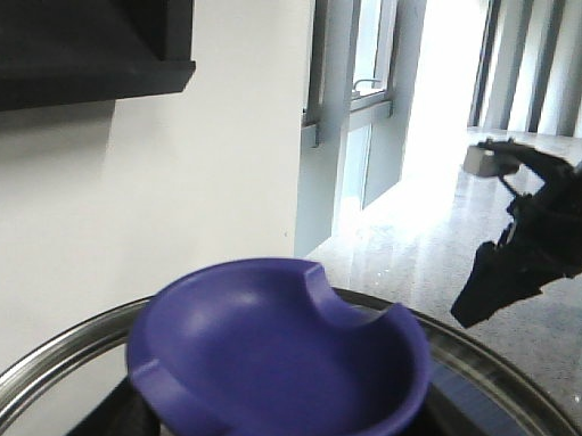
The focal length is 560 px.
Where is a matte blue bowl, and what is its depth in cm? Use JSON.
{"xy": [262, 370], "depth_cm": 12.6}
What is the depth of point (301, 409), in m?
0.117
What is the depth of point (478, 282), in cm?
48.0
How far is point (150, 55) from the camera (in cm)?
38.0
